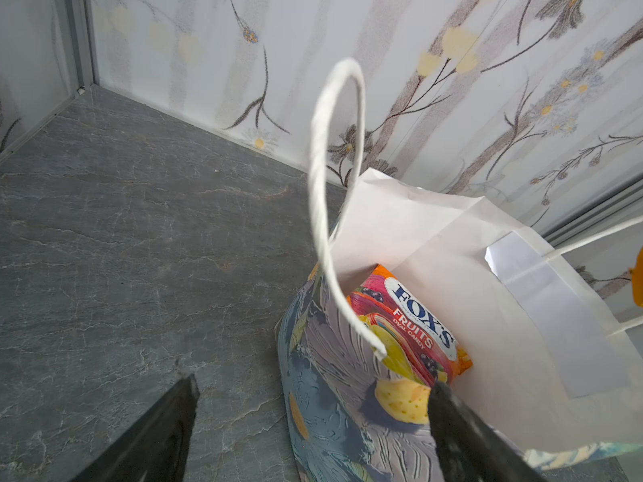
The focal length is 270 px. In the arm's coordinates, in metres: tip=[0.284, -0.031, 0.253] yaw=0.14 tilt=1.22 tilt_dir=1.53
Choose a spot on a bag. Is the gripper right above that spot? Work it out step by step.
Bag: pixel (567, 399)
Spot straight below the gripper: (196, 454)
Offset right in the picture ≈ 0.226 m
Offset up in the picture ≈ 0.021 m
Picture right, in the arm's axes = (cos(yaw), sin(yaw)) = (cos(0.14), sin(0.14)) = (0.990, 0.140)
Picture up, in the arm's axes = (-sin(yaw), cos(yaw)) = (-0.140, 0.990)
Move = offset right * picture right + offset up * picture up = 0.226 * (0.990, 0.140) + 0.021 * (-0.140, 0.990) = (0.221, 0.052) m
Goal = tip + move = (0.284, -0.031) + (0.221, 0.052) = (0.505, 0.021) m
Length of the move = sqrt(0.221^2 + 0.052^2) = 0.227 m
Lined up (within 0.02 m)? 0.227 >= 0.02, so no
